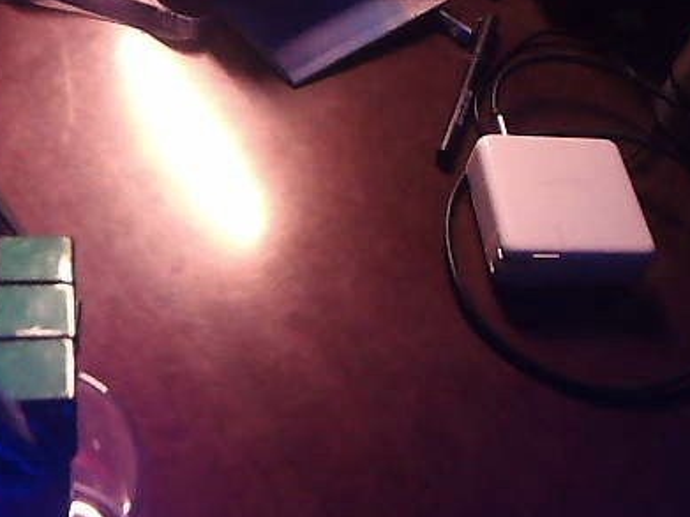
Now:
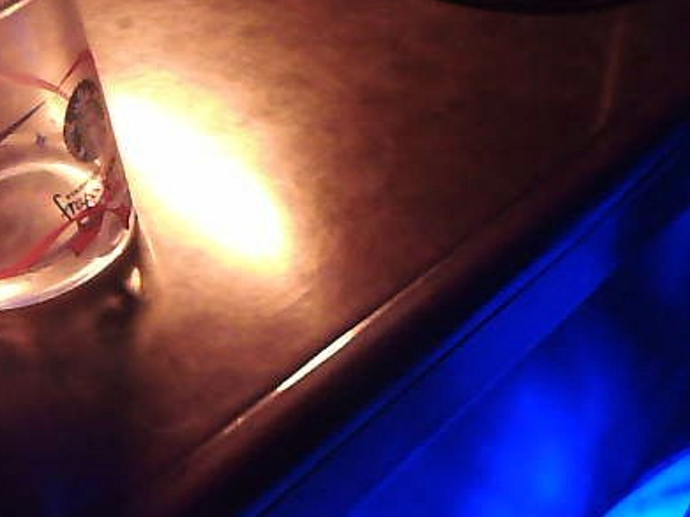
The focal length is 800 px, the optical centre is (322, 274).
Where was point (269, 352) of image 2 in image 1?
out of view
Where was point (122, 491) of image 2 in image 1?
out of view
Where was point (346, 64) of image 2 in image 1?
[375, 408]
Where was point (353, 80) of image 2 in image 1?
[377, 434]
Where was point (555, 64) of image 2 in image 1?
[562, 477]
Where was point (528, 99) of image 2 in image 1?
out of view
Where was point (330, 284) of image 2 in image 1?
out of view
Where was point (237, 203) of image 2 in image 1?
out of view
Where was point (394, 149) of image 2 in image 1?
out of view
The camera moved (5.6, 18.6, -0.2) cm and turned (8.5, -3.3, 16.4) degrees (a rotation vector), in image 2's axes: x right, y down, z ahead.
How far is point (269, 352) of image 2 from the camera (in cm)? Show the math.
In image 1: out of view, so can't triangulate
Depth by eye ~ 23.1 cm
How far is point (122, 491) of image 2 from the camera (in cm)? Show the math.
In image 1: out of view, so can't triangulate
Depth by eye ~ 20.3 cm
